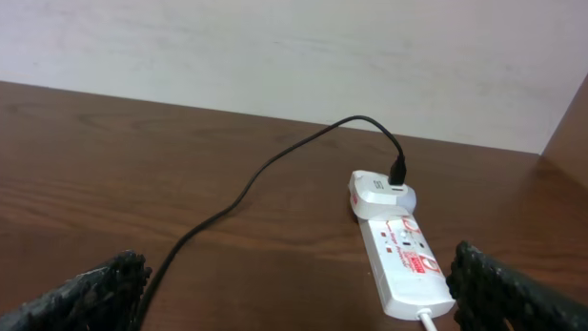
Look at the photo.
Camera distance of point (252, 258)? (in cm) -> 31.6 cm
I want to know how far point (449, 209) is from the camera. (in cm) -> 44.0 cm
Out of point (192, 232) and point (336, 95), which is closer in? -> Point (192, 232)
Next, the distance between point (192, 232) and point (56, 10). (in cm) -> 49.1 cm
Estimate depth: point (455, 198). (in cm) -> 46.3 cm
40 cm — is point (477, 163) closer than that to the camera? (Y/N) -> N
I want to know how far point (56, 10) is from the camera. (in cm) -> 52.2 cm
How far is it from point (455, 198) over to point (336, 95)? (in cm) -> 28.3 cm
